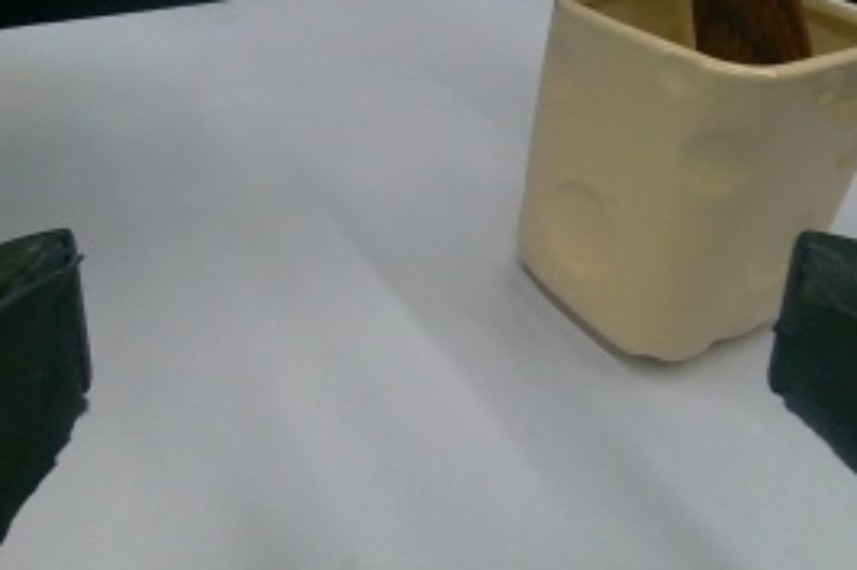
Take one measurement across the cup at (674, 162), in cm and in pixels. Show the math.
True size ≈ 9.6 cm
Endpoints: (531, 134), (841, 196)
Apparent size = √((841 − 531)² + (196 − 134)²) = 316 px
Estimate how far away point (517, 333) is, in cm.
25.0
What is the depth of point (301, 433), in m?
0.21
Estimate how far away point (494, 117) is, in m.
0.39
